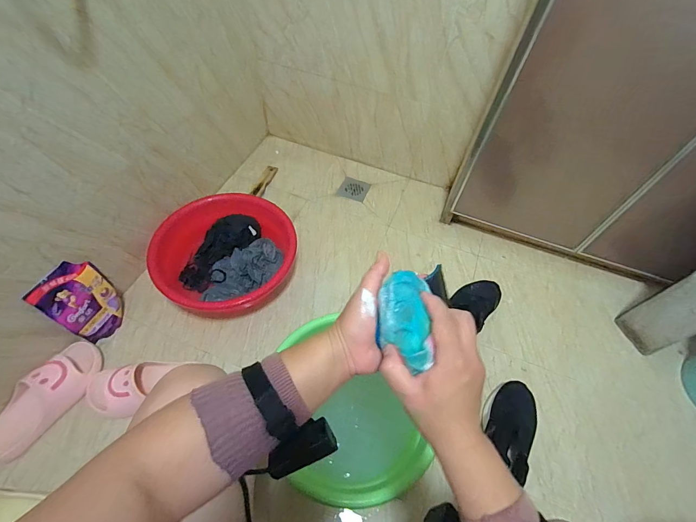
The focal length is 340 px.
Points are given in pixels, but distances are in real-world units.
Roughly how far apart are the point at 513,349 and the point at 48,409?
1098mm

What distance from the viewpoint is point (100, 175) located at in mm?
732

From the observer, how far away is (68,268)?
0.744 meters

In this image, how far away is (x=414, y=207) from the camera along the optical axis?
1.158 metres

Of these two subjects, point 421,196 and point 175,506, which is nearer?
point 175,506

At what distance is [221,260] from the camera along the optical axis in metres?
0.938

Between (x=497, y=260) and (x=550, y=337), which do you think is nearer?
(x=550, y=337)

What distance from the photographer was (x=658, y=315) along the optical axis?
0.849 metres

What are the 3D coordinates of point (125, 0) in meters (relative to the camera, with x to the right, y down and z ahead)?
(-0.431, -0.505, 0.663)

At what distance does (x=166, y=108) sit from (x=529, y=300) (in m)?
1.095

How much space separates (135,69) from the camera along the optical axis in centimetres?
72.9

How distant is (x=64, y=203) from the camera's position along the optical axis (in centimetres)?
68.8

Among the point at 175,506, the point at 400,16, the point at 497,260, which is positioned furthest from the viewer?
the point at 497,260

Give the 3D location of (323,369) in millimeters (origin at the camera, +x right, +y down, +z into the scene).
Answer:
(-25, 112, 344)

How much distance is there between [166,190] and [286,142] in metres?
0.503

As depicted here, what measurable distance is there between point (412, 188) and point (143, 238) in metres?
0.864

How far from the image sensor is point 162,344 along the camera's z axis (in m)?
0.846

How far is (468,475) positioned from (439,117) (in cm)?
98.3

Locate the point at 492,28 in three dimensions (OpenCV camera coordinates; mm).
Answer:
(349, -558, 825)

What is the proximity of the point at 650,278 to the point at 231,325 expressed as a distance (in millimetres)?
1199

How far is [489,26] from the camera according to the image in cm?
82.3

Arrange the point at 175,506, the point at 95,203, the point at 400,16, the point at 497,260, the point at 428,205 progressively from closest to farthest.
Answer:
the point at 175,506 → the point at 95,203 → the point at 400,16 → the point at 497,260 → the point at 428,205

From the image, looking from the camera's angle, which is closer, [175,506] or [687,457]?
[175,506]
